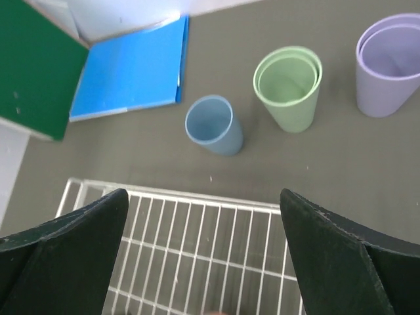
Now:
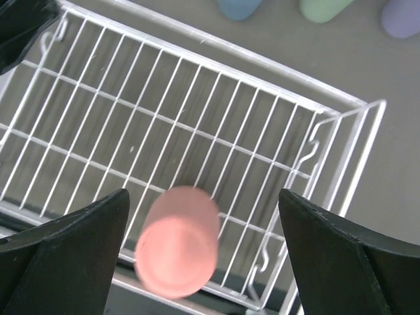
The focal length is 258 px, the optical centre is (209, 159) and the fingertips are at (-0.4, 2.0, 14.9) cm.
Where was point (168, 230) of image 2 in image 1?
out of view
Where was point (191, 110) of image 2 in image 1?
[206, 242]
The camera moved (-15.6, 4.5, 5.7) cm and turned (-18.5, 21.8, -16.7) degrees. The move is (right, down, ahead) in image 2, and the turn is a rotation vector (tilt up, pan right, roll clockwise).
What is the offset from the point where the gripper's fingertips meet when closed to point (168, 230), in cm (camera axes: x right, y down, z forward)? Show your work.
Same point in image 1: out of view, so can't triangulate
Depth by eye: about 18.8 cm
Right of the camera = (x - centre x) * depth / focal length = (168 - 209) * 18.8 / 258 = -3.0 cm
Down from the camera = (y - centre y) * depth / focal length = (230 - 159) * 18.8 / 258 = 5.2 cm
From the fingertips = (right, down, depth) - fingertips = (-3.0, 5.2, 18.8) - (-0.4, 2.0, 14.9) = (-2.6, 3.2, 3.9) cm
Between the fingers? no
